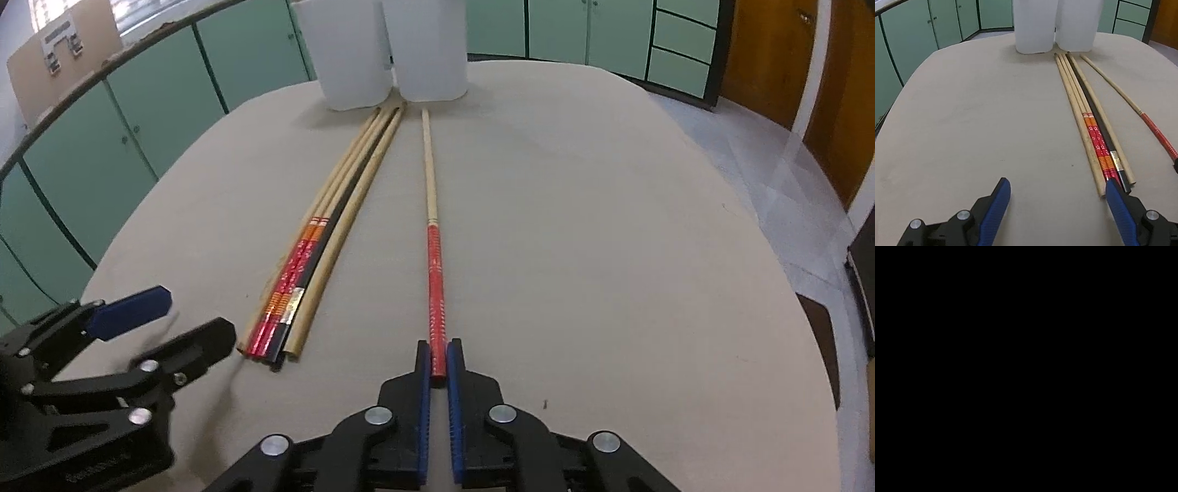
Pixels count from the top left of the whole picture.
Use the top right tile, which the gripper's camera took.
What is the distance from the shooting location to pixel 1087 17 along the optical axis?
0.24 m

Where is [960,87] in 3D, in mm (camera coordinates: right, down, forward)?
(-95, -51, 238)

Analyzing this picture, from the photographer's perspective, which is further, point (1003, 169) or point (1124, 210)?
point (1003, 169)

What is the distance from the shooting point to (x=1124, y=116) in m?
0.17

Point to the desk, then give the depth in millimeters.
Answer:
[971, 121], 187 millimeters

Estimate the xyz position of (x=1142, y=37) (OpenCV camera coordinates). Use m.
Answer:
(1.301, -1.061, 1.570)

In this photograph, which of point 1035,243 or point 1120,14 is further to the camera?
point 1120,14

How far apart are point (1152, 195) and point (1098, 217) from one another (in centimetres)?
5.3

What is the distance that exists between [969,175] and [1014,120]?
0.07 m

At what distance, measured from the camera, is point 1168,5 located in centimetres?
144.9

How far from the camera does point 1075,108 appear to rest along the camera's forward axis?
18.3 cm

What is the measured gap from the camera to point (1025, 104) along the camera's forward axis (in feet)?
0.65

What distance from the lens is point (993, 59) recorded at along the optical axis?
29.0 centimetres

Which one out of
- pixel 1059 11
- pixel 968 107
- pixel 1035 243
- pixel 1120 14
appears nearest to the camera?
pixel 1035 243

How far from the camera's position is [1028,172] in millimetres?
140

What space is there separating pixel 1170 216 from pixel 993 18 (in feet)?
7.98

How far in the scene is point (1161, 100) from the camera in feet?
0.62

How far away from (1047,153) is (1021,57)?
19.3 cm
